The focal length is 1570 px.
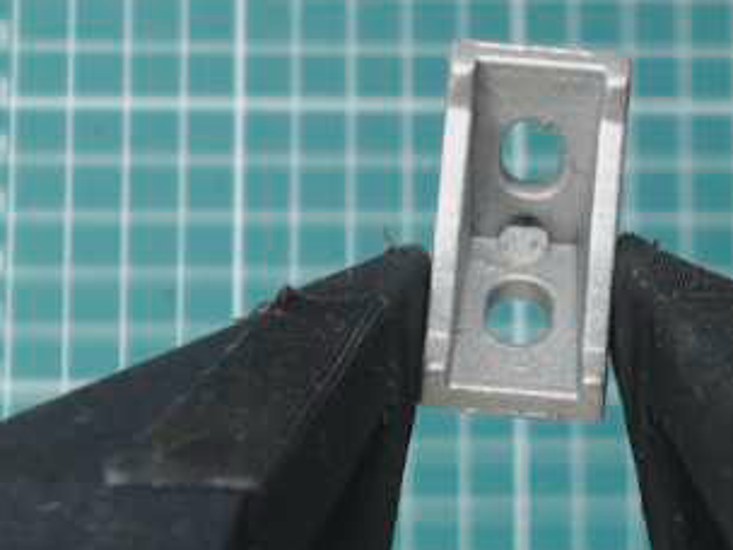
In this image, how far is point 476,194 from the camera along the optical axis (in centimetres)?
16.8

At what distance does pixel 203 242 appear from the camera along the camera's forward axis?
0.273m

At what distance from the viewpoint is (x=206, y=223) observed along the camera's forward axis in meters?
0.273

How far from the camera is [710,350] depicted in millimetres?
107

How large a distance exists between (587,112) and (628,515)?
12.0cm

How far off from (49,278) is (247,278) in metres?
0.034

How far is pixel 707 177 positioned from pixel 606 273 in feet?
0.387

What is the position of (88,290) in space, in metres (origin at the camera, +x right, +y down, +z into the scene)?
(-0.047, 0.003, 0.273)

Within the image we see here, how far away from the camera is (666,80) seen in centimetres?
27.0

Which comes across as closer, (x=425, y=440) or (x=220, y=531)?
(x=220, y=531)

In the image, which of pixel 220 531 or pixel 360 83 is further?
pixel 360 83

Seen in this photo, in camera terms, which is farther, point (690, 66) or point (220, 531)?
point (690, 66)

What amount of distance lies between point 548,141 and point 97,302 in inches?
3.23

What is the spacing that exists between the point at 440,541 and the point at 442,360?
0.114 meters

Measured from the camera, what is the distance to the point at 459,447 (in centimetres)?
26.8

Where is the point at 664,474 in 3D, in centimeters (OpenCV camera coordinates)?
(2.5, 1.7, 13.2)

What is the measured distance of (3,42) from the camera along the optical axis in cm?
27.6

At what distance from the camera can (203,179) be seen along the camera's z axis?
27.3 centimetres

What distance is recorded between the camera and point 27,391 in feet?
0.895

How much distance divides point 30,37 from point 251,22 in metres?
0.038

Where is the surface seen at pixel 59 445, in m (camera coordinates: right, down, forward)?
(-0.017, 0.009, 0.090)
